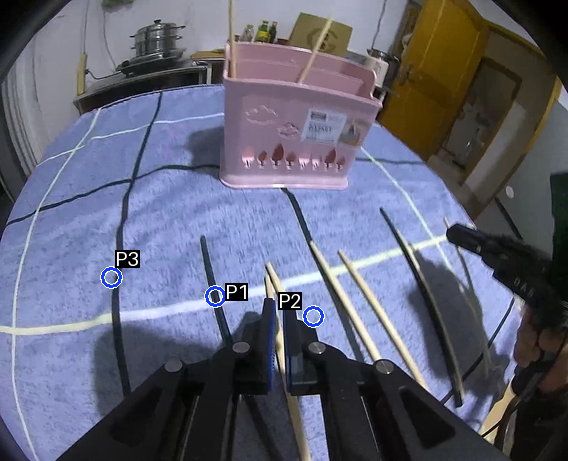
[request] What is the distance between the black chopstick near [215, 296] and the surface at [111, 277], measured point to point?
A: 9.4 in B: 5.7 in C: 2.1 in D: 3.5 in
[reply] D
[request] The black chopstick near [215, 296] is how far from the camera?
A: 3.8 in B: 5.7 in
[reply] B
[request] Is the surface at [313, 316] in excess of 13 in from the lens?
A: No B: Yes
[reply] A
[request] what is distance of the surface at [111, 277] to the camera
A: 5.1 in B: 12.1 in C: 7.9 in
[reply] A
